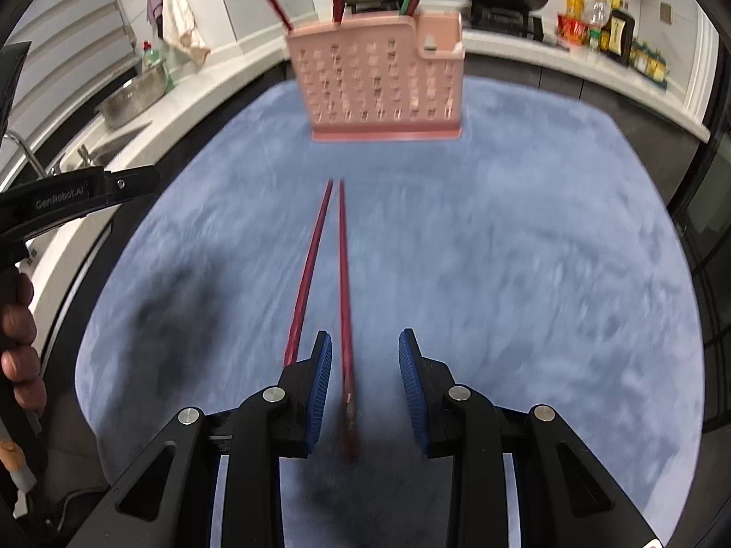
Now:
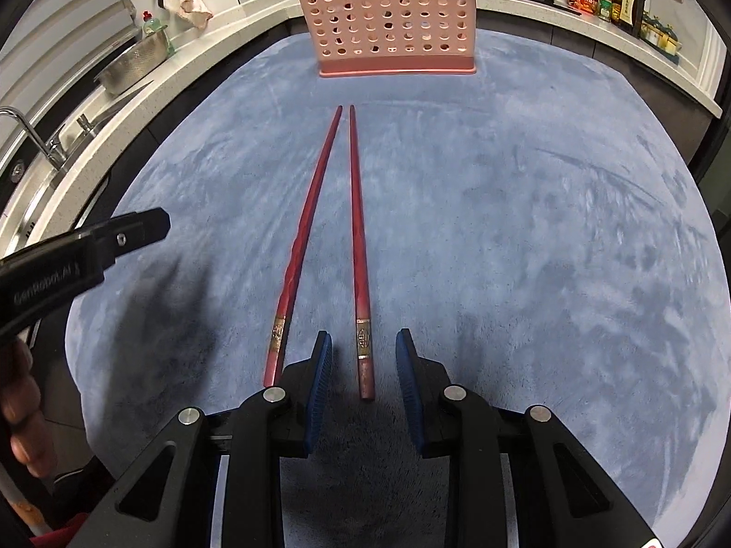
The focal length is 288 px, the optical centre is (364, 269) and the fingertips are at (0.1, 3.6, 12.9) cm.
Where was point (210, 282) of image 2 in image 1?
[218, 352]
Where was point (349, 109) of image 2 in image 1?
[338, 186]
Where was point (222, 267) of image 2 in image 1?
[228, 339]
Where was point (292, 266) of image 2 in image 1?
[290, 346]
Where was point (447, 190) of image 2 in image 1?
[424, 277]
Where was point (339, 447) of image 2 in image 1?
[330, 492]
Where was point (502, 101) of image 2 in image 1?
[484, 171]
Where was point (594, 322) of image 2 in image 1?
[548, 393]
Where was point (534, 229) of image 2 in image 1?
[500, 313]
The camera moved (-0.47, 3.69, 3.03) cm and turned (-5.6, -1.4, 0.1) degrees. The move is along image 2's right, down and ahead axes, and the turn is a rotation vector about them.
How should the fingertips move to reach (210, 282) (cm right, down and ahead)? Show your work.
Match in image 1: (218, 352)
Lens distortion: too large to triangulate
Estimated depth: about 17.5 cm
Right of the camera: about -10.4 cm
Down from the camera: about 0.9 cm
From the fingertips = (right, down, depth) - fingertips = (-10.4, 0.9, 17.5) - (0.1, 3.6, 12.9) = (-10.5, -2.7, 4.6) cm
Between the fingers? no
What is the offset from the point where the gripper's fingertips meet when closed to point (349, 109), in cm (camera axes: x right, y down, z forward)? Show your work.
Match in image 1: (338, 186)
Lens distortion: too large to triangulate
Estimated depth: about 23.8 cm
Right of the camera: about -1.4 cm
Down from the camera: about -14.9 cm
From the fingertips = (right, down, depth) - fingertips = (-1.4, -14.9, 23.8) - (0.1, 3.6, 12.9) = (-1.5, -18.5, 10.9) cm
Between the fingers? no
